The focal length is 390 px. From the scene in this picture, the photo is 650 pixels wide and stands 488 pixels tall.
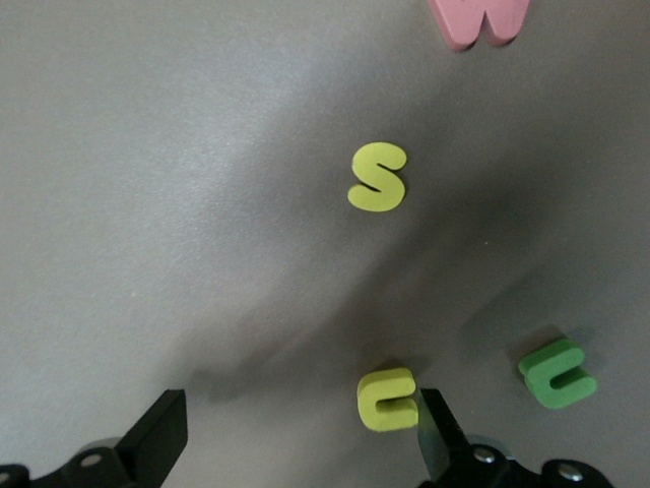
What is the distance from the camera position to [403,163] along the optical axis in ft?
0.452

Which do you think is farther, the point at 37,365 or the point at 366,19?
the point at 37,365

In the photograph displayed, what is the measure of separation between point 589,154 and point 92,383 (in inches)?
8.46

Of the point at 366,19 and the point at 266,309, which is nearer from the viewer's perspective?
the point at 366,19

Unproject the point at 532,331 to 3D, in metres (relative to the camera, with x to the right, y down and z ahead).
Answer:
(0.083, 0.034, 0.158)

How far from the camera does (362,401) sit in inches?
6.17

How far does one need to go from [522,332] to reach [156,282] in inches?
5.78

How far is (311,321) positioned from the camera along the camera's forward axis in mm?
157

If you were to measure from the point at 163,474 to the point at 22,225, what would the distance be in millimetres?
105

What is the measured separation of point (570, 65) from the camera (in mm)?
138

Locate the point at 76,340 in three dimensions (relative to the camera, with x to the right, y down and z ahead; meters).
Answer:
(-0.102, 0.037, 0.158)

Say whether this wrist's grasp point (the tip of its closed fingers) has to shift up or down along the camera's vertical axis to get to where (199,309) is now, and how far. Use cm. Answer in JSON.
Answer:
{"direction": "up", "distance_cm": 3.8}

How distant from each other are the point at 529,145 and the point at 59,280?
186 mm

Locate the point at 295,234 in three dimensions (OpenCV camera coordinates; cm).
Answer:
(-1.3, -0.5, 14.9)

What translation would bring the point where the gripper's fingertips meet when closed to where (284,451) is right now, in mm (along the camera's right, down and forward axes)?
(-8, 25, 4)

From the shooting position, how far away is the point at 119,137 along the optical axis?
0.466 feet

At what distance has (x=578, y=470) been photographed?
0.308ft

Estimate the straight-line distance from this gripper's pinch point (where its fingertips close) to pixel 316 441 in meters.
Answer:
0.021

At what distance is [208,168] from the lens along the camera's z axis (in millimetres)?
144

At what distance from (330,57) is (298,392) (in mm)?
130

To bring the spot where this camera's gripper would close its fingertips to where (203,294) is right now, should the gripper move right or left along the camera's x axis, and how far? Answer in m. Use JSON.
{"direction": "left", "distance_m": 0.038}

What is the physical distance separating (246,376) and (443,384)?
8.1cm

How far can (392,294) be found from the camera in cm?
15.4

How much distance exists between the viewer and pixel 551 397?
15.6 centimetres
